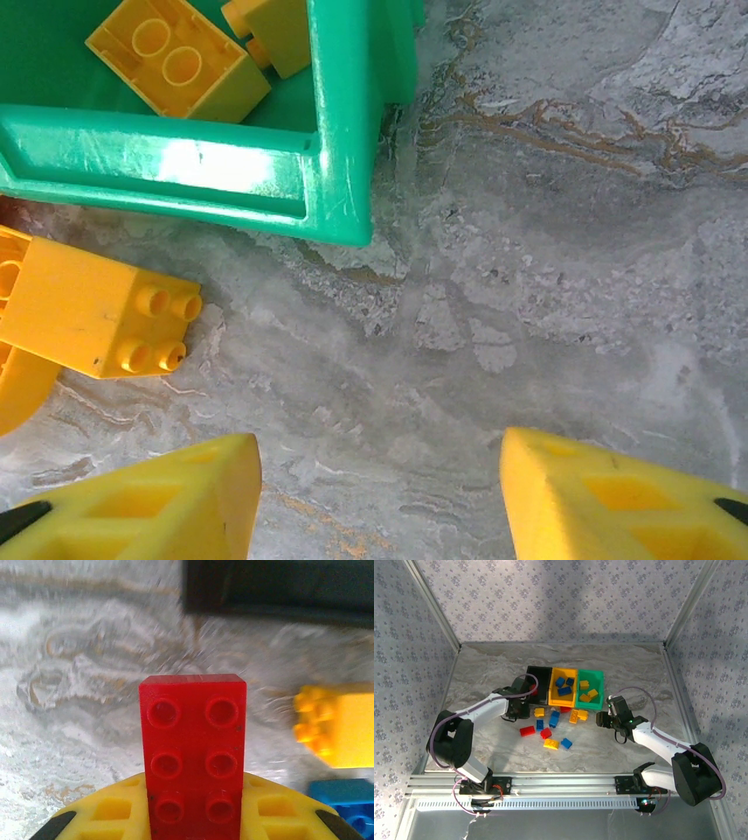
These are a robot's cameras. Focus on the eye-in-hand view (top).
Weighing the point at column 209, row 332 against the loose yellow brick @ column 99, row 308 for camera distance, the nearer is the loose yellow brick @ column 99, row 308.
Weighing the point at column 60, row 84 against the point at column 250, row 212 for camera distance, the nearer is the point at column 250, row 212.
The estimated depth of the point at column 247, row 307 from the camera is 5.9 inches.
The distance from the camera to the point at column 444, row 62 is 5.9 inches.
